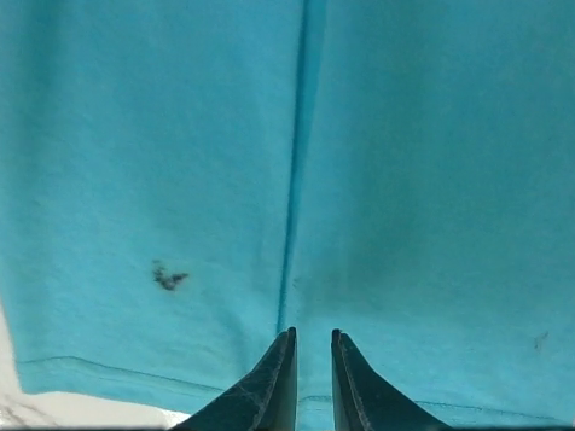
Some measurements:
If I wanted my jaws lined up with the turquoise cloth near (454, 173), how far would I slide sideways in centimeters? A rough figure will do. Leave out the unit. Positive means right. Answer: +4
i need the depth for the turquoise cloth
[centimeters] A rough figure will do. Leave out the unit. Answer: 13
